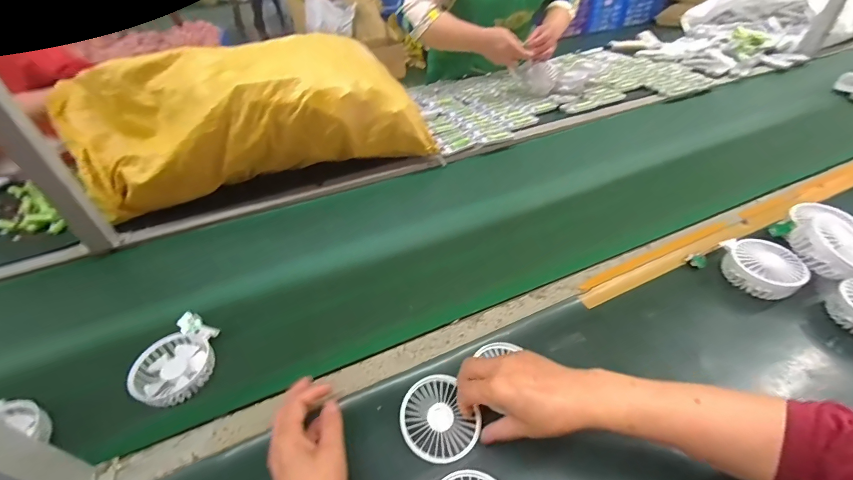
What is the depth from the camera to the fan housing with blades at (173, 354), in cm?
49.5
